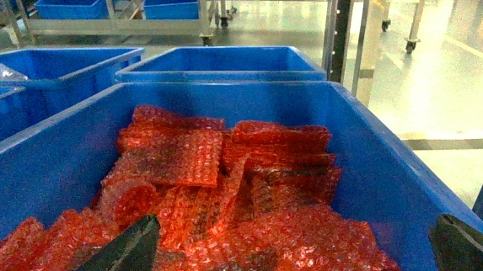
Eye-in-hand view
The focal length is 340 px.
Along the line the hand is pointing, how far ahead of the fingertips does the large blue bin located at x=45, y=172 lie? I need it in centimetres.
19.1 cm
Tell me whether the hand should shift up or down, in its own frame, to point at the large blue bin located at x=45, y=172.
Down
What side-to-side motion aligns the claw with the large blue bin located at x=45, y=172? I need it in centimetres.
Left by 22.2 cm
